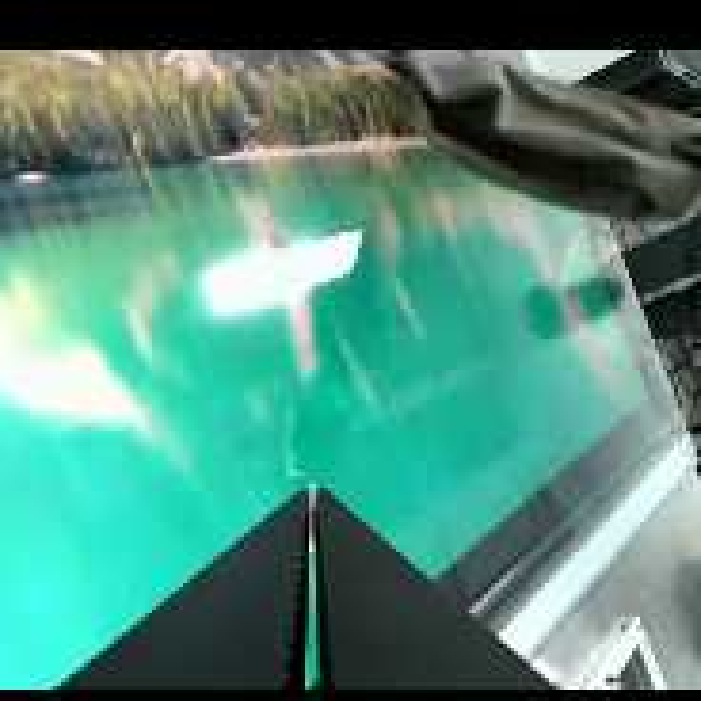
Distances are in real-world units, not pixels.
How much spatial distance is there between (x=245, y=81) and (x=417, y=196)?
23.2 cm

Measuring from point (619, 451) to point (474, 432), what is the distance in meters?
0.313

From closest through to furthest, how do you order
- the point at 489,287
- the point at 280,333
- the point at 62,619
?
the point at 62,619
the point at 280,333
the point at 489,287

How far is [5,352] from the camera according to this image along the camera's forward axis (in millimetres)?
525

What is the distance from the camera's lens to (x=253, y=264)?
2.344ft

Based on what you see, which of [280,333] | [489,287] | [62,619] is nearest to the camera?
[62,619]

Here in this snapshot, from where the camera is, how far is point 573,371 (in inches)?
42.49

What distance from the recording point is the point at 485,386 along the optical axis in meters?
0.921

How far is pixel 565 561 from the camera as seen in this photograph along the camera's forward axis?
92.8 cm

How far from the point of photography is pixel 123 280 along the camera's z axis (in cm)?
61.1

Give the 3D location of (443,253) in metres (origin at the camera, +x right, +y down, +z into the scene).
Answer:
(0.094, -0.098, 0.936)

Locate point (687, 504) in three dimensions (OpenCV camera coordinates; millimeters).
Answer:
(434, 200, 1196)

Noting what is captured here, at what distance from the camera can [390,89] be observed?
95.3cm

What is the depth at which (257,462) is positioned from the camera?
0.650 m

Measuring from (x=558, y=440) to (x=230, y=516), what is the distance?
0.496 m

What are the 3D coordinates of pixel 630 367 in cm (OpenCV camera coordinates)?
(36.4, 2.3, 120.9)

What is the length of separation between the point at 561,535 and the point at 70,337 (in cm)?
58.7

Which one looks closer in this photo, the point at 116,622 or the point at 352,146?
the point at 116,622

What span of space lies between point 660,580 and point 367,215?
0.565 metres

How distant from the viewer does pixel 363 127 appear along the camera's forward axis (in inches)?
35.28

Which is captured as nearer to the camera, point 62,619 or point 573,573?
point 62,619

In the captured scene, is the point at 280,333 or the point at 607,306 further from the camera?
the point at 607,306

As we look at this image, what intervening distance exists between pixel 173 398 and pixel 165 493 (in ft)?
0.219
